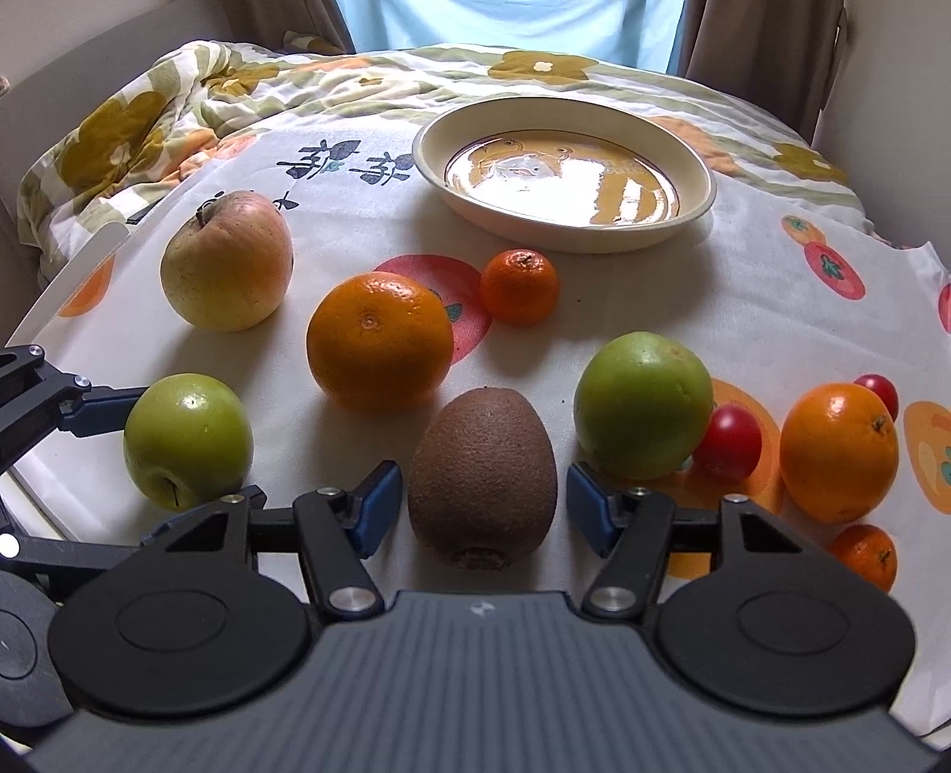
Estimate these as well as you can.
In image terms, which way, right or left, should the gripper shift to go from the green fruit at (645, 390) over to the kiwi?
left
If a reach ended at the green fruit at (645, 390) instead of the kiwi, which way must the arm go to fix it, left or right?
left
